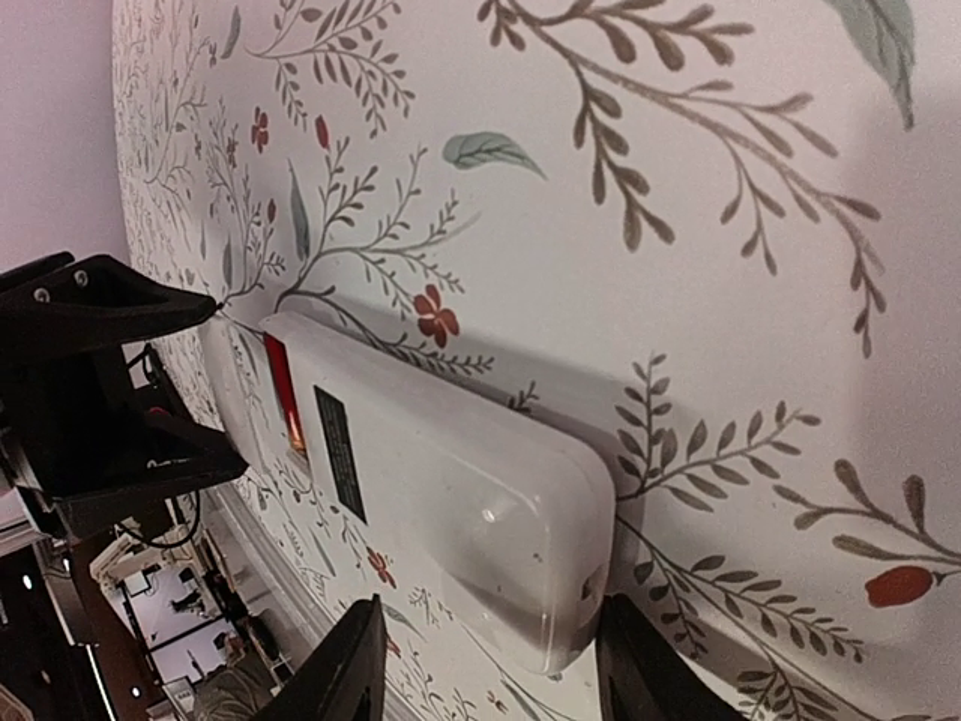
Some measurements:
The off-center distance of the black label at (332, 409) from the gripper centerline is 38 millimetres left.
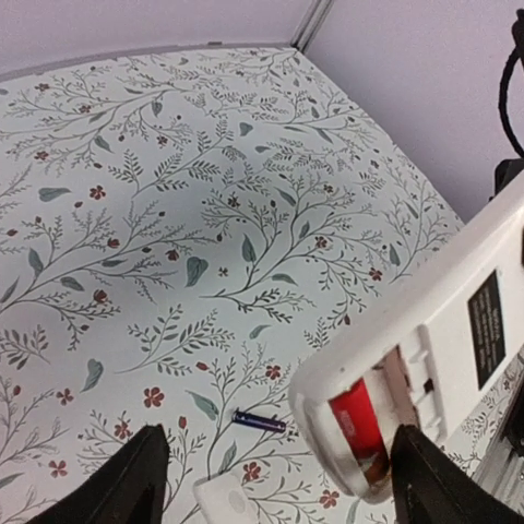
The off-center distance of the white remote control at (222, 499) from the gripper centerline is 42 millimetres left.
